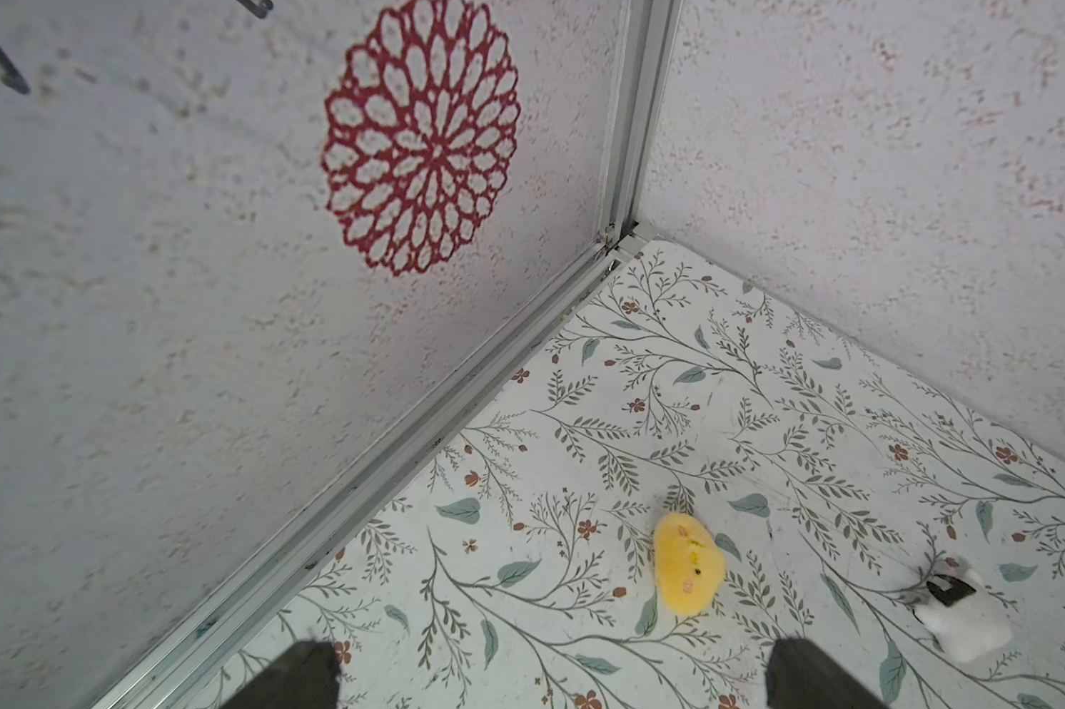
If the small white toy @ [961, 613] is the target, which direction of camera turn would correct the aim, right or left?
right
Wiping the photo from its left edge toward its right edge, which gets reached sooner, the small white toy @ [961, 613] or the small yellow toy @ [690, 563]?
the small yellow toy
